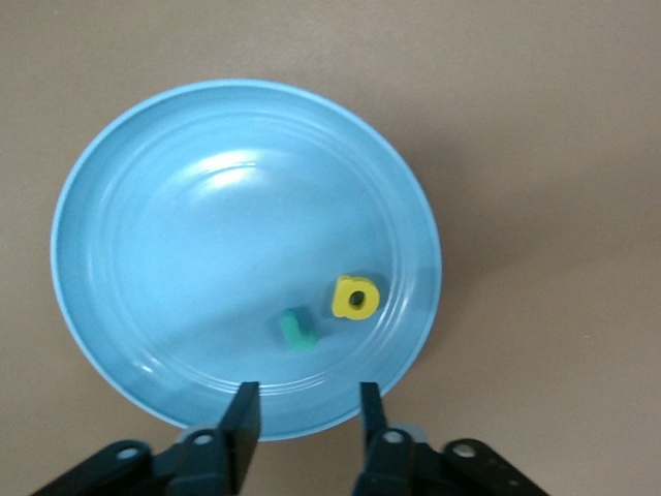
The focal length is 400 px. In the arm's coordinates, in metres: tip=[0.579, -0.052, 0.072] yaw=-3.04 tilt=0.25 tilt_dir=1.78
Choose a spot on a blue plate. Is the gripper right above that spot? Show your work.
Blue plate: at (217, 211)
Where the gripper would land: (312, 318)
Gap right in the picture: about -0.048 m
Gap up in the picture: about 0.064 m
Picture right, in the arm's axes = (cos(yaw), sin(yaw)) = (cos(-3.04), sin(-3.04)) = (-0.995, -0.101)
Picture up, in the arm's axes = (-sin(yaw), cos(yaw)) = (0.101, -0.995)
Move = gap right * picture right + gap up * picture up = -0.048 * (-0.995, -0.101) + 0.064 * (0.101, -0.995) = (0.054, -0.059) m
Target = tip + move = (0.579, -0.052) + (0.054, -0.059) = (0.633, -0.111) m
Distance to move = sqrt(0.054^2 + (-0.059)^2) = 0.080 m
Lined up (within 0.02 m)? 0.080 >= 0.02, so no
